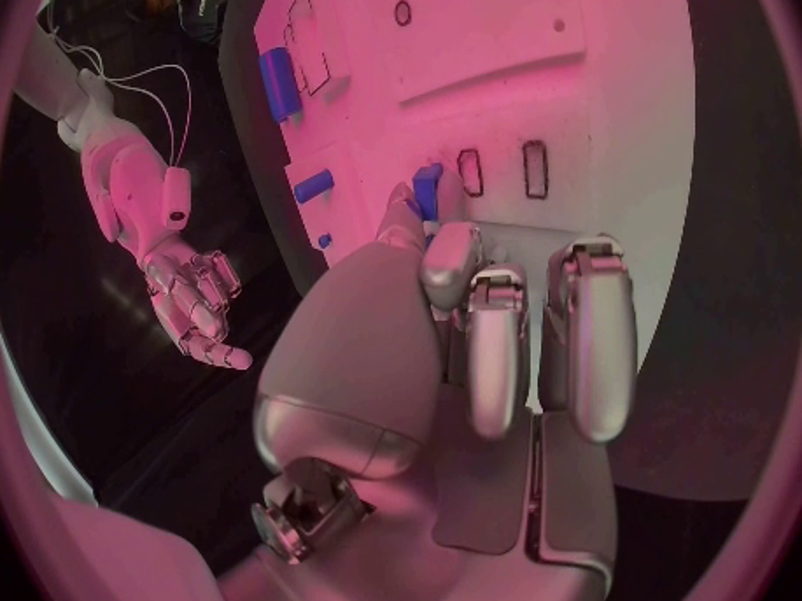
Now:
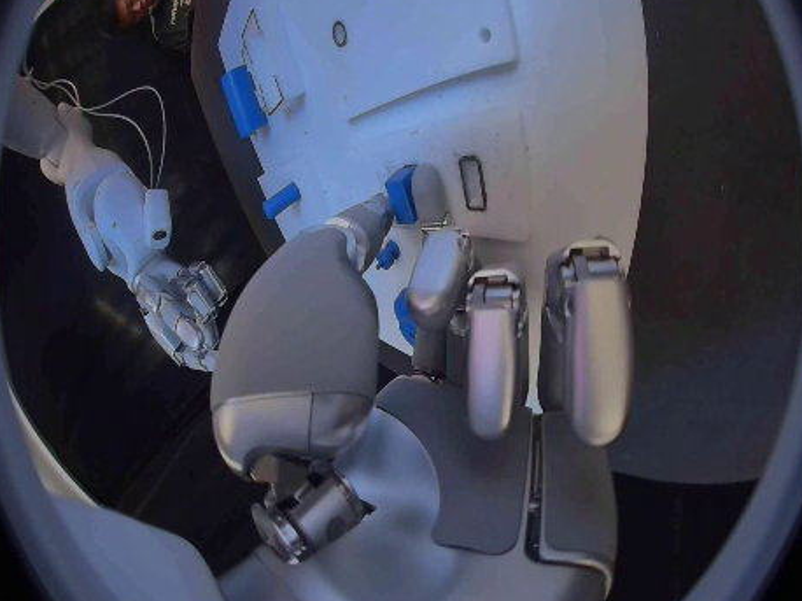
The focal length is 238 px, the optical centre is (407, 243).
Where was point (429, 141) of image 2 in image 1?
[493, 124]
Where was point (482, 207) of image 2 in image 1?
[542, 195]
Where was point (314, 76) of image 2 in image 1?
[364, 57]
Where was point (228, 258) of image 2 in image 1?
[241, 254]
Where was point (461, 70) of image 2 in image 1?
[532, 56]
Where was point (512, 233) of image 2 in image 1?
[570, 224]
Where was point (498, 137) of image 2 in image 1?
[564, 124]
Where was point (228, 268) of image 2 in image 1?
[240, 262]
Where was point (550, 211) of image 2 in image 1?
[607, 203]
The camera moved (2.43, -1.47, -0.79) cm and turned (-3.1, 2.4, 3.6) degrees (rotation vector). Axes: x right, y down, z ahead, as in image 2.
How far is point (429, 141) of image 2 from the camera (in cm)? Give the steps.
In image 1: (493, 124)
Lens distortion: too large to triangulate
Estimated depth ≈ 11.7 cm
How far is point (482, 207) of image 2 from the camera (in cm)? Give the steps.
In image 1: (542, 195)
Lens distortion: too large to triangulate
Estimated depth ≈ 11.8 cm
